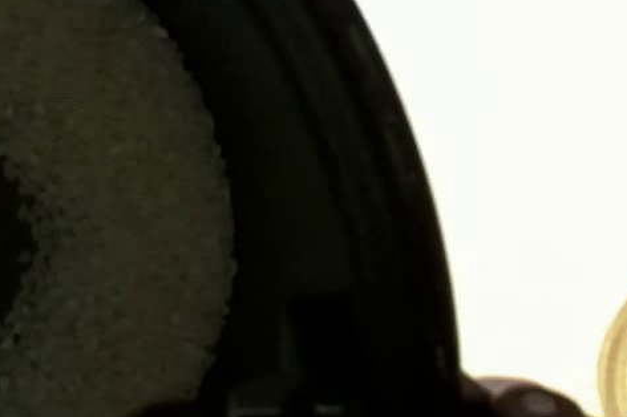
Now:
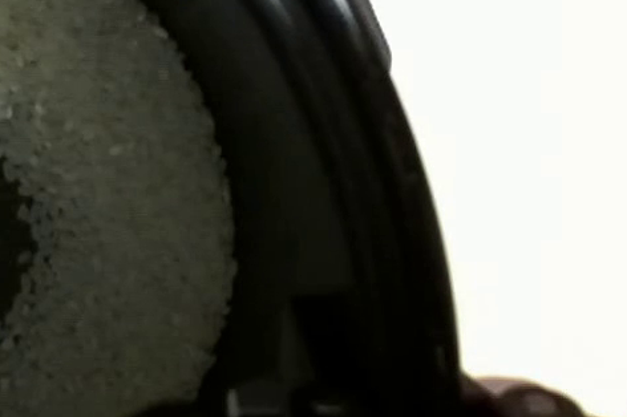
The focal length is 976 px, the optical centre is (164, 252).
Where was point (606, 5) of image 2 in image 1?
out of view
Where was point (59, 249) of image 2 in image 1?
moved
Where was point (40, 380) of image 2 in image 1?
moved
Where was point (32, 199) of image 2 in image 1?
moved
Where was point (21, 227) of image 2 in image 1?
moved
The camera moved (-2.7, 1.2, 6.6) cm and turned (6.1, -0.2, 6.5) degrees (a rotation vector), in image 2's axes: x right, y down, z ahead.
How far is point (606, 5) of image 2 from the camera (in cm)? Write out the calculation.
Match in image 1: out of view, so can't triangulate
Depth by eye ≈ 41.4 cm
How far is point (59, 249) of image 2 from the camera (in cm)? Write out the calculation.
Match in image 1: it moved, so can't triangulate
Depth by eye ≈ 21.2 cm
